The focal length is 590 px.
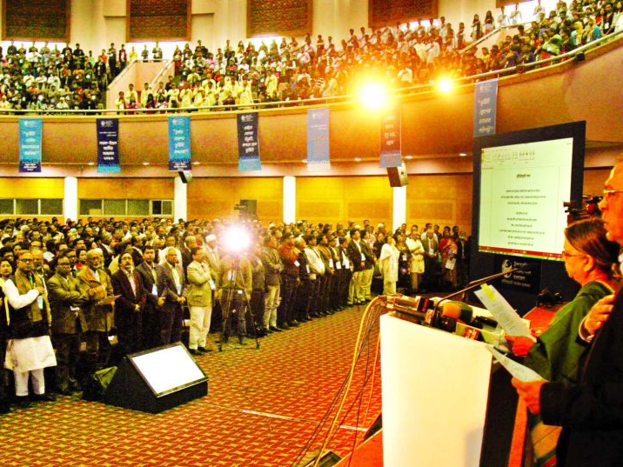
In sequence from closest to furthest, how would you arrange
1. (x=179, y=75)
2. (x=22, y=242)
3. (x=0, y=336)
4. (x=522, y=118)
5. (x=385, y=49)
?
(x=0, y=336) → (x=22, y=242) → (x=522, y=118) → (x=385, y=49) → (x=179, y=75)

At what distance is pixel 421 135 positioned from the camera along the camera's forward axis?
15.6 m

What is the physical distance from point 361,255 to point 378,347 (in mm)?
10944

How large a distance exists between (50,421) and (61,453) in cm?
93

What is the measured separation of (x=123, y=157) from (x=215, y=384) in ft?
46.1

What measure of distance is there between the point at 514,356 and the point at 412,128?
45.0 ft

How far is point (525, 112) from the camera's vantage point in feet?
40.6

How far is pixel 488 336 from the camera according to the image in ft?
6.80

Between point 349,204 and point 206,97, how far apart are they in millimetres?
6523

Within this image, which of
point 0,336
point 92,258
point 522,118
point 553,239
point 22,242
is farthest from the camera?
point 522,118

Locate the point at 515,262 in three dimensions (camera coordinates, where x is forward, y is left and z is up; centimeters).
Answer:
(510, -175, -25)

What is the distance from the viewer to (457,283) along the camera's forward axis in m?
16.0

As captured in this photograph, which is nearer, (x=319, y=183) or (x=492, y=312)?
(x=492, y=312)

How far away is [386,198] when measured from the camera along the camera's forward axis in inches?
833

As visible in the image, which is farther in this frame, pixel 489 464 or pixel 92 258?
pixel 92 258

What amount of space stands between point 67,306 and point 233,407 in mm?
2203

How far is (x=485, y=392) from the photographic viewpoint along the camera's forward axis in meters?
1.70

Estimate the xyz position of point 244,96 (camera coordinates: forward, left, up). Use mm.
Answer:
(18326, 2096, 4269)

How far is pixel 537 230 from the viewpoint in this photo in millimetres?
4829

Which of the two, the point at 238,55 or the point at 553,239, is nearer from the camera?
the point at 553,239

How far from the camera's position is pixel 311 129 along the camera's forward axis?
15.7m

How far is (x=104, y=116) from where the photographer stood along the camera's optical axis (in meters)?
18.9

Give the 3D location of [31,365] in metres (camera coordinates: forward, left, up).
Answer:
(6.18, 2.95, -1.39)
